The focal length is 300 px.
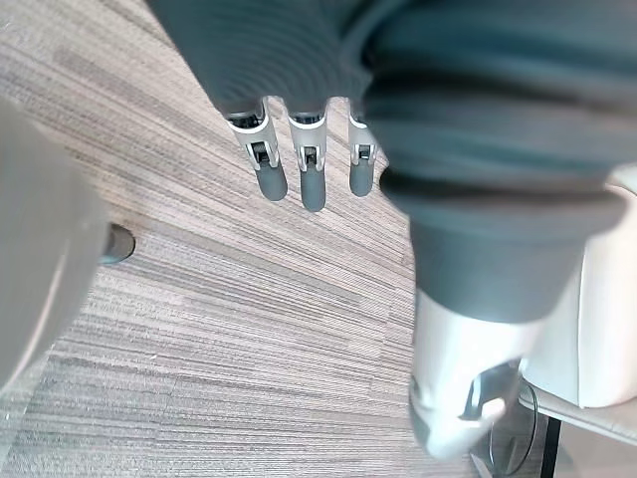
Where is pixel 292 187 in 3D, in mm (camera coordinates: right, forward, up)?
(-74, 620, 127)

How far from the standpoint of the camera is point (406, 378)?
84.2 cm

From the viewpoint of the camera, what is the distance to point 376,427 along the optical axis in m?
0.780

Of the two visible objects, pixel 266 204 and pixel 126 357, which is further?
pixel 266 204

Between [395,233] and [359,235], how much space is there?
0.124 m

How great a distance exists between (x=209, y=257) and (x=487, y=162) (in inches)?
21.09

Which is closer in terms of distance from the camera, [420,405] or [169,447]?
[420,405]

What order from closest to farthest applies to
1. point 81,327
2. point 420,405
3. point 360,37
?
1. point 360,37
2. point 420,405
3. point 81,327

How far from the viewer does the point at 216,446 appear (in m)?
0.545

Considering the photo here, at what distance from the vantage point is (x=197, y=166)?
51.0cm

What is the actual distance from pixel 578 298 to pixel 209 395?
34.45 inches

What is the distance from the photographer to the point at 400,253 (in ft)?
2.663

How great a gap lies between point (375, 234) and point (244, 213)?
13.44 inches

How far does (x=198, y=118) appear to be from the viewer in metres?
0.509

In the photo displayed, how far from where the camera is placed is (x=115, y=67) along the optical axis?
17.33 inches

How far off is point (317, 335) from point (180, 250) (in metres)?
0.336

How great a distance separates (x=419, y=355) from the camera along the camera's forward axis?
0.245 ft

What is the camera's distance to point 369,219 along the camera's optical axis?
0.745 meters

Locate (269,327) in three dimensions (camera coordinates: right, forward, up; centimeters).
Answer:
(-11.7, 60.0, -15.6)

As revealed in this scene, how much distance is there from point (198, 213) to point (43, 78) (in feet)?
0.851

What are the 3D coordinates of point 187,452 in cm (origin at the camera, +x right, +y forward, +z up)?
(-24.1, 51.5, -34.9)

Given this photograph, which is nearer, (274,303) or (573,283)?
(274,303)

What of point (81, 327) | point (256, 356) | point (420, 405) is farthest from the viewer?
point (256, 356)
